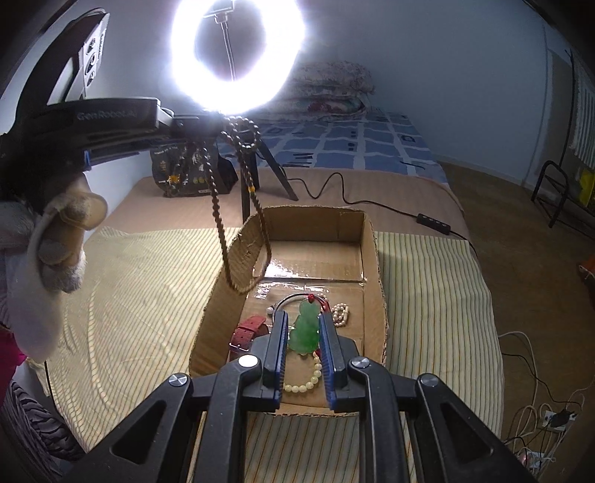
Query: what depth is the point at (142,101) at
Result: 3.0 in
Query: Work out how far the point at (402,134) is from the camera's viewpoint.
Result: 33.0 in
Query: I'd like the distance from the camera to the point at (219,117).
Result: 5.8 in
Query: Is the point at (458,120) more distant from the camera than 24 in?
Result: Yes
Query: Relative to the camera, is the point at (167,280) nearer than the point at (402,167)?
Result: Yes
